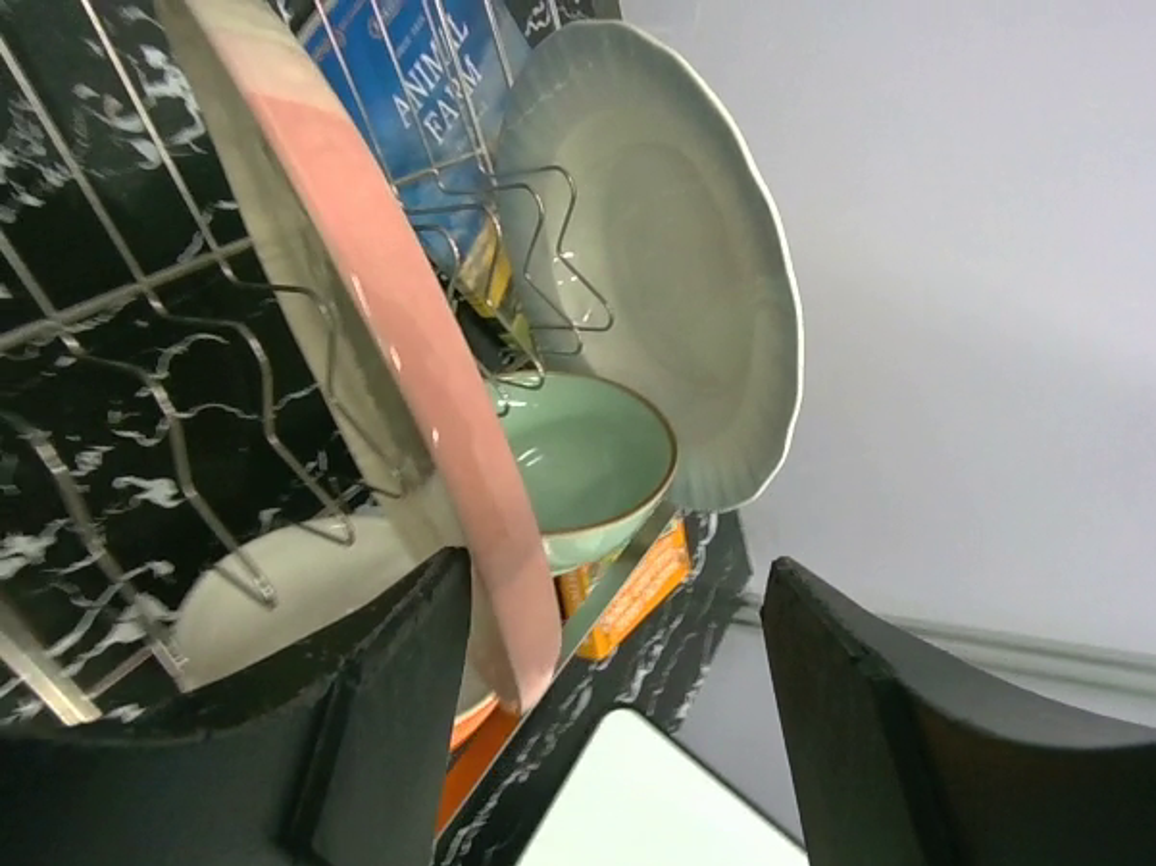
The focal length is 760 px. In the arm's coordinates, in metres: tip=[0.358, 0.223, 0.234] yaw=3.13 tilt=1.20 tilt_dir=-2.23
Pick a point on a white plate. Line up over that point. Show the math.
White plate: pixel (674, 235)
Where the gripper would land: (107, 518)
Gap right in the image ≈ 0.152 m
Gap up in the image ≈ 0.111 m
Image right, in the arm's axes = (cos(yaw), sin(yaw)) = (cos(3.13), sin(3.13)) = (-1.000, 0.012)
Image up, in the arm's axes = (-sin(yaw), cos(yaw)) = (-0.012, -1.000)
Move = gap right · image right + gap up · image up = 0.152 · (-1.000, 0.012) + 0.111 · (-0.012, -1.000) = (-0.153, -0.109) m
New position = tip + move = (0.358, 0.223) + (-0.153, -0.109) = (0.205, 0.114) m
Distance to move = √((-0.153)² + (-0.109)²) = 0.188 m
Lined up before moving (within 0.02 m)? 0.188 ≥ 0.02, so no
